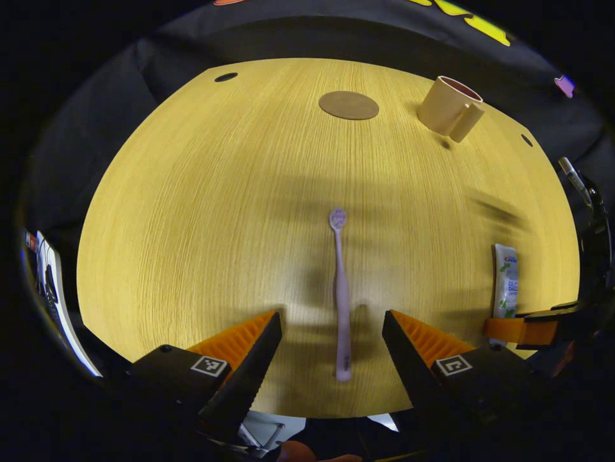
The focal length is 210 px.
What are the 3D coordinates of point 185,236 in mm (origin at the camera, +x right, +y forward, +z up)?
(-107, 157, -4)

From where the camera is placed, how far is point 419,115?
7.86 inches

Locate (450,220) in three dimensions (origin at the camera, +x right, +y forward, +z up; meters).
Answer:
(0.131, 0.155, 0.012)

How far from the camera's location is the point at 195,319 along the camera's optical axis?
0.136m

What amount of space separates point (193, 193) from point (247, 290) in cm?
11.2

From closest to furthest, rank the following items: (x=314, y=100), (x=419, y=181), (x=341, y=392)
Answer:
(x=341, y=392), (x=419, y=181), (x=314, y=100)

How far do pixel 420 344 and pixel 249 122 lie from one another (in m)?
0.268

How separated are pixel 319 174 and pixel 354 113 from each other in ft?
0.374

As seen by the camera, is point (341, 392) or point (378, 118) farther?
point (378, 118)

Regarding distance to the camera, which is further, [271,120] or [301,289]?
[271,120]

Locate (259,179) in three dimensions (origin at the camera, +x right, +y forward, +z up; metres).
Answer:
(-0.042, 0.171, 0.051)

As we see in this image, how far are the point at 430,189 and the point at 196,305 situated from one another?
0.779ft

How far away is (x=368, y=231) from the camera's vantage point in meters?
0.154

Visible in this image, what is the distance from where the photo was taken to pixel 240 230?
157 mm

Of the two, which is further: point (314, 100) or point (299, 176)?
point (314, 100)

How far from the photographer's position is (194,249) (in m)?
0.154

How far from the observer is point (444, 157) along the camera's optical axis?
18.0 cm

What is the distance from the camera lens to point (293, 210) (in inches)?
6.36

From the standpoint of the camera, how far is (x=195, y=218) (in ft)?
0.531

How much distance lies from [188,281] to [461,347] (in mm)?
195

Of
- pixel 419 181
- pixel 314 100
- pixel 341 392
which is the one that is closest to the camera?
pixel 341 392

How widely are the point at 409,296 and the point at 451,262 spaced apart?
5.3 centimetres

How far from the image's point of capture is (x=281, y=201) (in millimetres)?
164
